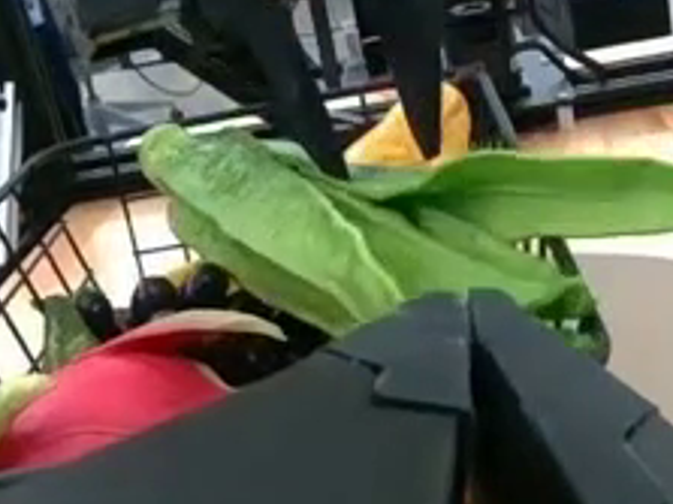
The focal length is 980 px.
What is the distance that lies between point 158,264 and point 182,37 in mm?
308

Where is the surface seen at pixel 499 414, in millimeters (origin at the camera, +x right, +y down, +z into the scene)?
(14, 14, 84)

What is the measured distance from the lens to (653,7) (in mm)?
2247

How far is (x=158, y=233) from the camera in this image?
71.1cm

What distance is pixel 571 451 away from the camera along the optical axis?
0.070 m

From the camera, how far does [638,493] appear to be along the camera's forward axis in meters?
0.064

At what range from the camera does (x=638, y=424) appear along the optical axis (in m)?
0.073

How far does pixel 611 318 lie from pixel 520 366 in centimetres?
39.1

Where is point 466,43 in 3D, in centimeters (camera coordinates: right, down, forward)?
(10.1, -16.1, 74.2)

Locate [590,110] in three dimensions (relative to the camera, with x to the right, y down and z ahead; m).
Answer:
(0.197, -0.110, 0.743)

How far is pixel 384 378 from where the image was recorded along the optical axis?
3.25 inches

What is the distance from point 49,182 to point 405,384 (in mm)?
762

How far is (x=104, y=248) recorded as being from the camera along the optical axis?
70.4 centimetres

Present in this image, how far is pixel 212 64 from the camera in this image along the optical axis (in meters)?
0.373

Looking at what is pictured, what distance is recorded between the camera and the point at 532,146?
695 mm
